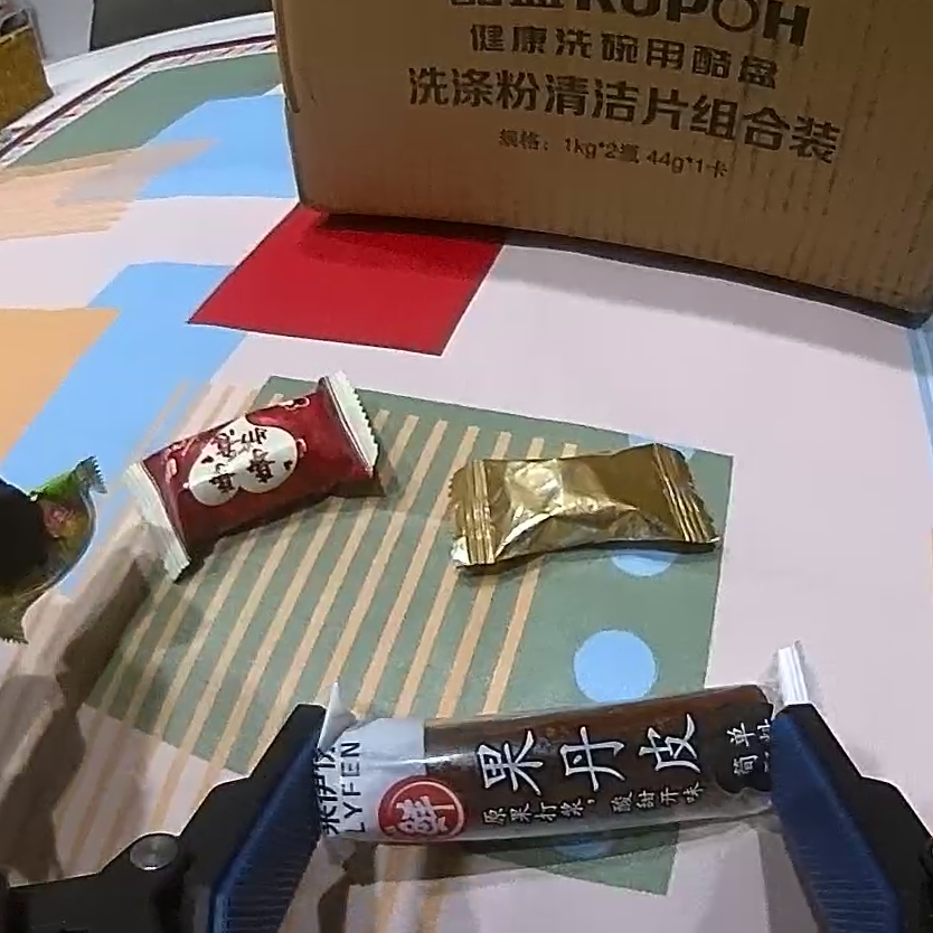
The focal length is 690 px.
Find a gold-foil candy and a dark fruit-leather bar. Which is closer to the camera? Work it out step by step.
Gold-foil candy: at (584, 506), depth ≈ 14.9 cm
Dark fruit-leather bar: at (567, 776), depth ≈ 10.4 cm
Depths: 10.4 < 14.9
Closer: dark fruit-leather bar
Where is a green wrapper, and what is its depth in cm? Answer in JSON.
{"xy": [69, 495], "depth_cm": 11.4}
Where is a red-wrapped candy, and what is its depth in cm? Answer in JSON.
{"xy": [254, 467], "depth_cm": 14.5}
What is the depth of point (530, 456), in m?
0.170
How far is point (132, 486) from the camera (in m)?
0.152
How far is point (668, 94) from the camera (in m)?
0.169
